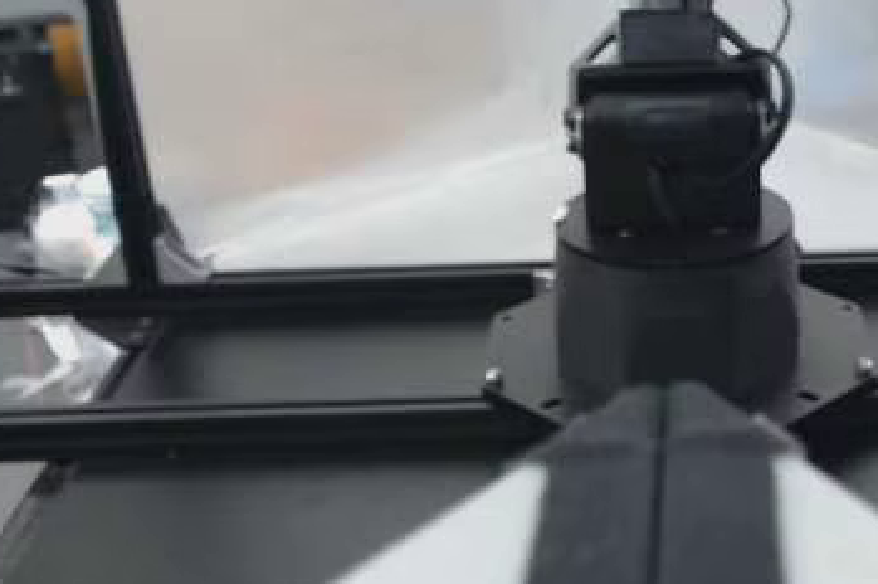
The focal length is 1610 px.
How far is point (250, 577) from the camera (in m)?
0.704
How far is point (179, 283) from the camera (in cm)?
96.3
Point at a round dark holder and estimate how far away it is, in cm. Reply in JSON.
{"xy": [715, 310], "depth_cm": 75.7}
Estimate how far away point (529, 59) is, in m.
0.960
